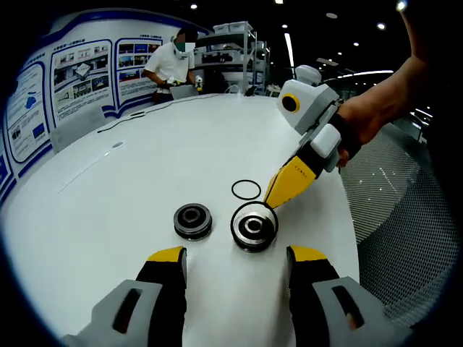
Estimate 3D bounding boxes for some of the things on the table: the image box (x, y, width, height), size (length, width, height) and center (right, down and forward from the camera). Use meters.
- round metal bearing: [174, 203, 38, 37]; [0.040, 0.037, 0.022]; [-0.042, 0.056, 0.158] m

